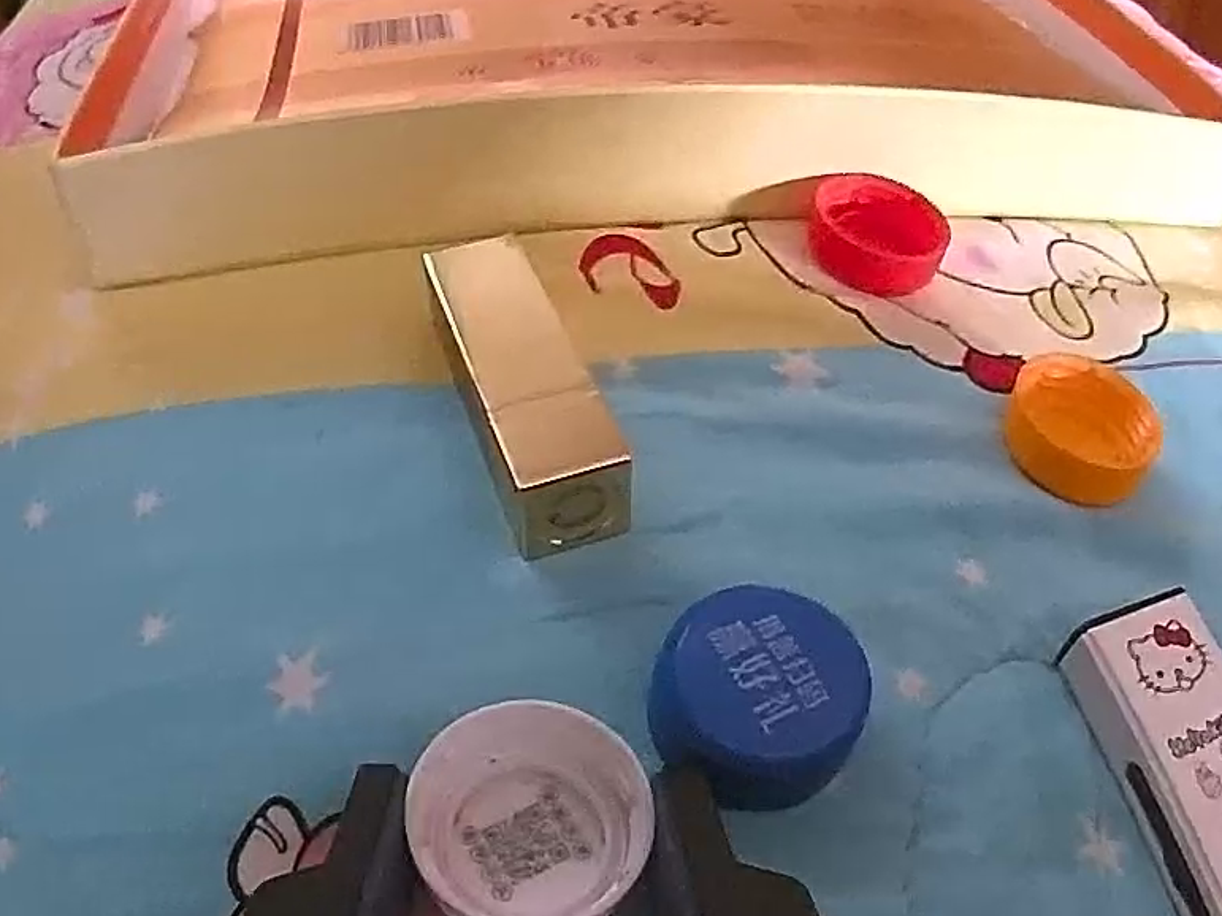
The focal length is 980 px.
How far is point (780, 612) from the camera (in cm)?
13.0
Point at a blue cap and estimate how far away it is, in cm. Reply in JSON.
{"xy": [759, 672], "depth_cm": 12.4}
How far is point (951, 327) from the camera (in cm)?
18.5
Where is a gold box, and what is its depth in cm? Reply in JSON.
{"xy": [533, 423], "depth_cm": 14.7}
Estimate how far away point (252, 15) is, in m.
0.285
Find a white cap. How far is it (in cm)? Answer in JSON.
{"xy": [528, 840], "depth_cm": 11.5}
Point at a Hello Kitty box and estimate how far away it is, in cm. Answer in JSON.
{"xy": [1219, 835], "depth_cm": 10.9}
